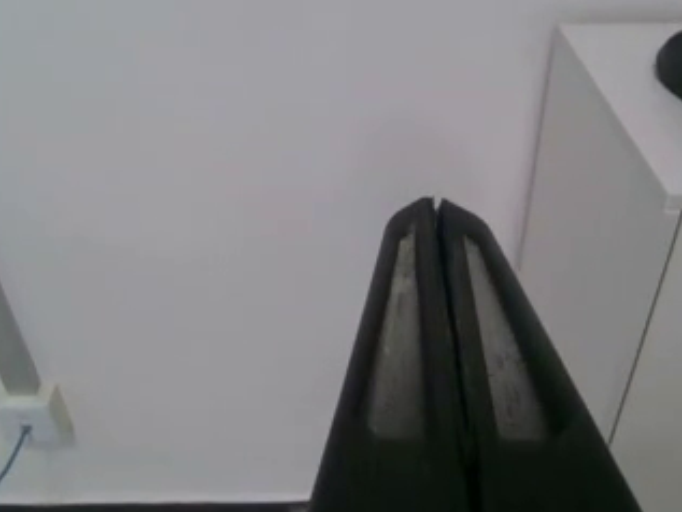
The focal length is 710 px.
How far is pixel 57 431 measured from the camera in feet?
2.609

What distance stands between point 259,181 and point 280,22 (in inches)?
5.66

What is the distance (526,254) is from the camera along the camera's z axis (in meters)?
0.637

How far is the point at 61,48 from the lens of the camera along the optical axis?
55.6 centimetres

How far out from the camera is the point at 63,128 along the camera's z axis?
595mm

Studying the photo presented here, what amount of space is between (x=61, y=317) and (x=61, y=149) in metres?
0.195

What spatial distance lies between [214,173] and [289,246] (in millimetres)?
100

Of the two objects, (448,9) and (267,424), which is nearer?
(448,9)

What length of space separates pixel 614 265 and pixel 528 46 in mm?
226

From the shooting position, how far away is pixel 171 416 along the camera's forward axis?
2.662ft

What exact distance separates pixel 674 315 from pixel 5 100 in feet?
1.725

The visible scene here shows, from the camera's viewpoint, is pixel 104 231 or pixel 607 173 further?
pixel 104 231

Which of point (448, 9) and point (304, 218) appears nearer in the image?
point (448, 9)

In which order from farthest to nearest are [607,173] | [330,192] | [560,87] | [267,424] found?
[267,424] > [330,192] > [560,87] > [607,173]

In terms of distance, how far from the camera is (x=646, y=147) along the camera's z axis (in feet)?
1.190

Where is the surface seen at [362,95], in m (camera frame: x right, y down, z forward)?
(0.017, -0.132, 0.578)

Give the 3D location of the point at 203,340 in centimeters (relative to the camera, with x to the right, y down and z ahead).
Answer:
(-14.4, 8.9, 73.9)

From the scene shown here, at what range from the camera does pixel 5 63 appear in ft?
1.848

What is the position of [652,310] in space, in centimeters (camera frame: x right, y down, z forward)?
(16.5, 2.9, 36.4)

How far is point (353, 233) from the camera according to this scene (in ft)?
2.160

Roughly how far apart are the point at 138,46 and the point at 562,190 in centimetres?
34.6

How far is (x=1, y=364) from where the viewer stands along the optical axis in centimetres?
73.6

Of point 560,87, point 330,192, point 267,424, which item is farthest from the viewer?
point 267,424
